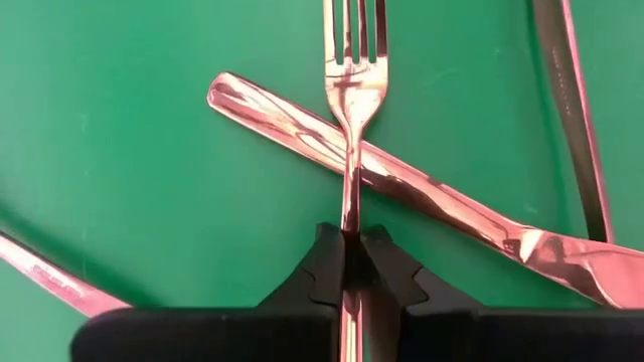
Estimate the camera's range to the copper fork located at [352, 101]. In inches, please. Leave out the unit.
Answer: 4.1
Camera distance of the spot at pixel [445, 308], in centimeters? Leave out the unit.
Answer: 5.6
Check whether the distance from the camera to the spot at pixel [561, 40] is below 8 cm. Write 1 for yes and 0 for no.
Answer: 0
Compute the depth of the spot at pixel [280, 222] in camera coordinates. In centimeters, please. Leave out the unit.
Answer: 10.8
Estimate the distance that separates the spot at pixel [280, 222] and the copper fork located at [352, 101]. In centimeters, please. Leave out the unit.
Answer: 4.6
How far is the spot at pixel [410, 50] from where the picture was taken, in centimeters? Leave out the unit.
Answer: 10.7
